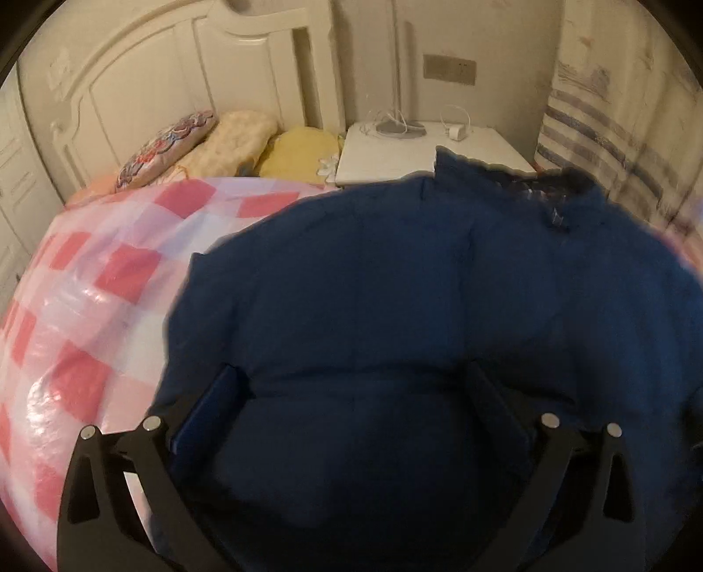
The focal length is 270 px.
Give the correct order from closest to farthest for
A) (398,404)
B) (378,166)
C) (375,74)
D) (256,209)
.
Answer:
(398,404) < (256,209) < (378,166) < (375,74)

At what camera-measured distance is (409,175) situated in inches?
20.84

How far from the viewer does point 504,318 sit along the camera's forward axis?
108 millimetres

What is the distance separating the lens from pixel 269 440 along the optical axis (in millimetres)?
86

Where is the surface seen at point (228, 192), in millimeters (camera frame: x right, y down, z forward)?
(-131, -105, 258)

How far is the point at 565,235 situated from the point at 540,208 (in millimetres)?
42

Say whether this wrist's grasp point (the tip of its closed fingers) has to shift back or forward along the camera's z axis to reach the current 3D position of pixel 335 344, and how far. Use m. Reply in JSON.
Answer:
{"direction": "back", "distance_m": 0.024}

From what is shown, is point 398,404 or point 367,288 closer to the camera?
point 398,404

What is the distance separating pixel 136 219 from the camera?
20.3 cm

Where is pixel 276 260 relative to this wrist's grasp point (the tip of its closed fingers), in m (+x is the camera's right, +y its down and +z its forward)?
(-0.037, -0.050, 0.003)

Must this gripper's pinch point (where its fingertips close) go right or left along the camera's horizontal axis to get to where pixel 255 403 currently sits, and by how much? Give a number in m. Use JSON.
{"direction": "left", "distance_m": 0.038}

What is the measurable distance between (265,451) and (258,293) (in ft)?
0.231

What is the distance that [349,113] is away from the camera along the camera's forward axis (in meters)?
0.755

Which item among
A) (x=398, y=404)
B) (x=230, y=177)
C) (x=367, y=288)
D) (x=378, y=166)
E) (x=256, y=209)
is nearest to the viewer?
(x=398, y=404)

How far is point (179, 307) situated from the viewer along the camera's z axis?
0.408ft

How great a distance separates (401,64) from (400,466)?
93.1 centimetres

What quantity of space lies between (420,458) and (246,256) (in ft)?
0.414

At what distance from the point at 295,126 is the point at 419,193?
2.533 feet

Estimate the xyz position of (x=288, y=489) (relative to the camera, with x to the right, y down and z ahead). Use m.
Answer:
(-0.021, 0.067, 0.072)

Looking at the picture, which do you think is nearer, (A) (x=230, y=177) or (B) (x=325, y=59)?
(A) (x=230, y=177)

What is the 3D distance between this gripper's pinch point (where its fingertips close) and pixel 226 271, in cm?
7.9

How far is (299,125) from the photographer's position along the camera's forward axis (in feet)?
2.506

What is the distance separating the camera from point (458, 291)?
12.2 centimetres

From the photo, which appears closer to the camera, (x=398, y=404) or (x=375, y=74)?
(x=398, y=404)

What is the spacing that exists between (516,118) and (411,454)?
1.046 metres

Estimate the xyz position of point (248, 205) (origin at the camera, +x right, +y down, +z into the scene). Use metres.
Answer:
(-0.099, -0.082, 0.242)

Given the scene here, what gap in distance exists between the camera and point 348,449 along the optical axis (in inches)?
3.32
